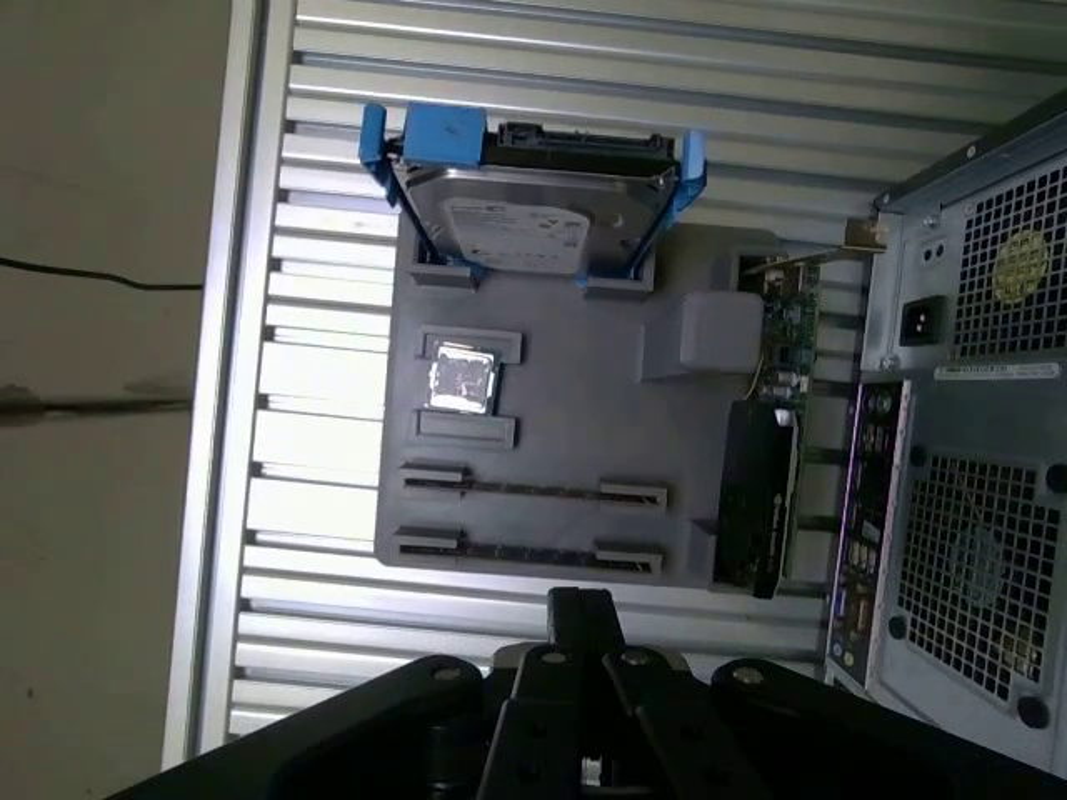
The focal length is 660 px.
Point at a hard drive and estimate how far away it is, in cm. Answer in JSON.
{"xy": [520, 199], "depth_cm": 24.5}
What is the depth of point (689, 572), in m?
0.375
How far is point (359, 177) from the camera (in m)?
0.376
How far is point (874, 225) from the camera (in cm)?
25.4
